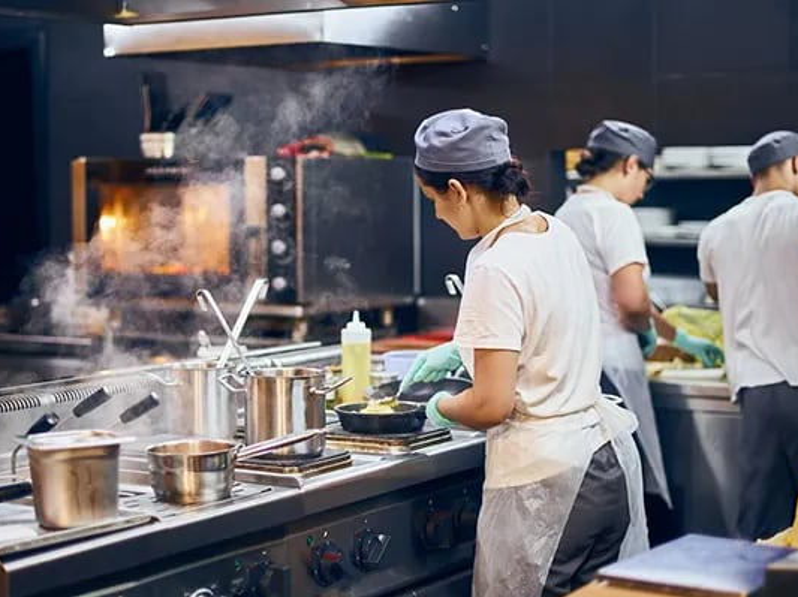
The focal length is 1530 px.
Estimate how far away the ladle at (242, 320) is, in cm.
406.6
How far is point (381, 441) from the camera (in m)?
3.943
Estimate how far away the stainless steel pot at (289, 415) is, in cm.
384.0
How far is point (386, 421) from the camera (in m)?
4.002
